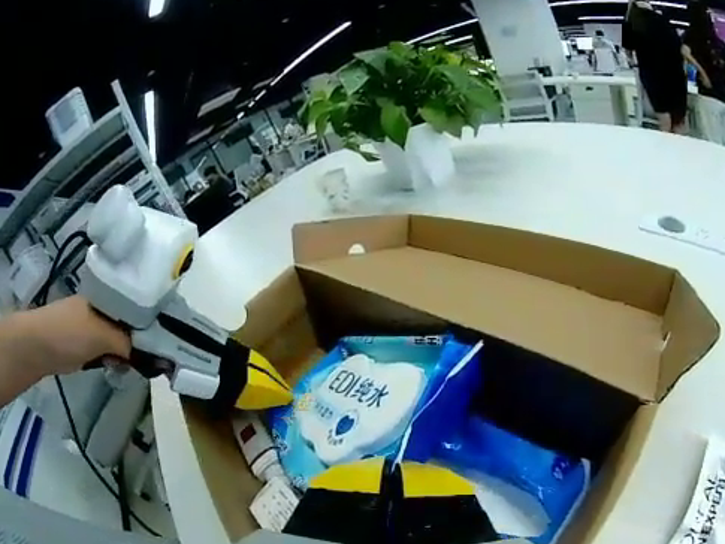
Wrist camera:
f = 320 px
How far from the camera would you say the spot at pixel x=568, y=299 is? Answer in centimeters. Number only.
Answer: 19.1
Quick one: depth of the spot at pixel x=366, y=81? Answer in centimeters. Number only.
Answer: 45.5
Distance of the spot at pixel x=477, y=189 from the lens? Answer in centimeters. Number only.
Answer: 51.1
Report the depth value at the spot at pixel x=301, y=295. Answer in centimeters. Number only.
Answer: 30.1
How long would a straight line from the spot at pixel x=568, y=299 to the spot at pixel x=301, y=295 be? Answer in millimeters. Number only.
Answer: 234
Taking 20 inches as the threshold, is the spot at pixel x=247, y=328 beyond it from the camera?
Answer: no
